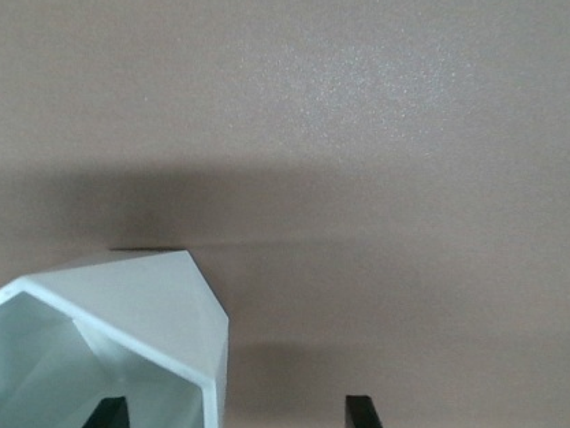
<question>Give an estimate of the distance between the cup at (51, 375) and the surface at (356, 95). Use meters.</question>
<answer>It comes to 0.148 meters.</answer>
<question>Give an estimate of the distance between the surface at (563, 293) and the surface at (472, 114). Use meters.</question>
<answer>It comes to 0.079 meters.</answer>
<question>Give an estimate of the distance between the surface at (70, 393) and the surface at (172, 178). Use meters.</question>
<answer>It comes to 0.086 meters.</answer>
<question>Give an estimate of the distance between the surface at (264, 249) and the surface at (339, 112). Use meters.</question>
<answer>It comes to 0.058 meters.</answer>
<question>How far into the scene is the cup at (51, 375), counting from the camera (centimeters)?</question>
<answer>Estimated at 18.2 centimeters.</answer>
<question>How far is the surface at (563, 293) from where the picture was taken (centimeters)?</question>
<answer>20.7 centimeters or so.</answer>
